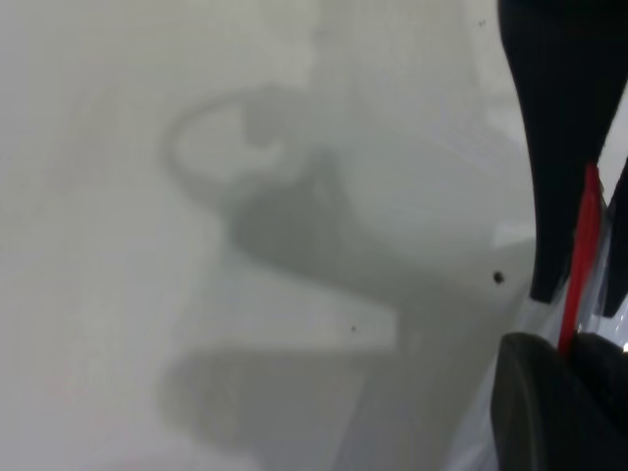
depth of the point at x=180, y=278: 8.8 inches.
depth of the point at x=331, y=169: 9.5 inches.
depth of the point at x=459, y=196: 9.6 inches.
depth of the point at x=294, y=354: 8.7 inches.
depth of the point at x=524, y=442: 3.5 inches.
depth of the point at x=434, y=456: 8.5 inches.
